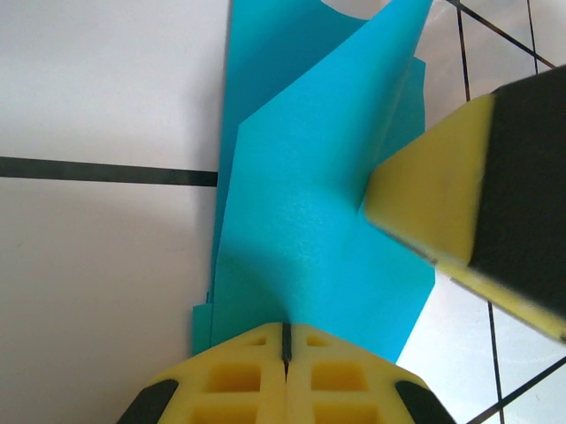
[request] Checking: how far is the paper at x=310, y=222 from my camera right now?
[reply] 9.7 cm
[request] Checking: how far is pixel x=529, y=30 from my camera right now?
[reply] 23.6 cm
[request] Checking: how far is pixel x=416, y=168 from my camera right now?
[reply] 8.0 cm
